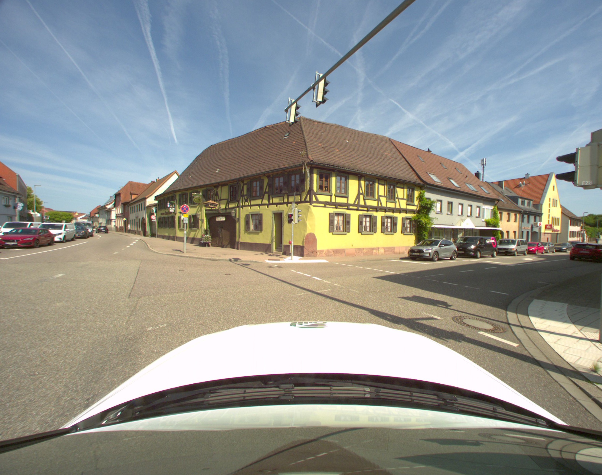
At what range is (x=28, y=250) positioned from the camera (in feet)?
48.2

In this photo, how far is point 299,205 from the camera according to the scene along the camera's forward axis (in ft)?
52.7

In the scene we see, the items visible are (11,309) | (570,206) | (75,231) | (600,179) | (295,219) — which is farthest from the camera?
(570,206)

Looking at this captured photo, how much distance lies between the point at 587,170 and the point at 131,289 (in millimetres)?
9792

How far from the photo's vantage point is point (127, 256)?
13.3 meters

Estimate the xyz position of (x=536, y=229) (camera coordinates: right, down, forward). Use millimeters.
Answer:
(34758, -1025, 33888)

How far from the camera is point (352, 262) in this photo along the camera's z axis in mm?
14207

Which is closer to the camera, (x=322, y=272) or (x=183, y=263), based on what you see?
(x=322, y=272)

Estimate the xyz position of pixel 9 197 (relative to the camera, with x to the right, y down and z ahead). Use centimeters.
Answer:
(-4002, -521, 3050)

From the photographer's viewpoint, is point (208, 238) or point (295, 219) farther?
point (208, 238)

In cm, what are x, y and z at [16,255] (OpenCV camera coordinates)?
(-1584, 103, 1236)

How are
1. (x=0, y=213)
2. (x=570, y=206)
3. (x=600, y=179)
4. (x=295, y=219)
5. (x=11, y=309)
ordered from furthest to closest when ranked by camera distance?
(x=570, y=206) > (x=0, y=213) > (x=295, y=219) > (x=11, y=309) > (x=600, y=179)

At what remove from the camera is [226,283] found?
701 cm

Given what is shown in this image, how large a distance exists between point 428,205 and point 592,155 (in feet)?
61.7

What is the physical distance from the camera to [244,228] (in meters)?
21.6

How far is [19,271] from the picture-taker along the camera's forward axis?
8093 millimetres

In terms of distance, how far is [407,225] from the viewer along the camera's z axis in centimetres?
2026

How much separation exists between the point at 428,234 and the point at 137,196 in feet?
182

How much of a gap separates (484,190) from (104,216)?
309 feet

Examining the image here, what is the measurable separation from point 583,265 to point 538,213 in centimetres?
2476

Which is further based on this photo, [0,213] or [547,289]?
[0,213]

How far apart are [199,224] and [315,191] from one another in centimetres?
1425

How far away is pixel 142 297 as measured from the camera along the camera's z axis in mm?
5304
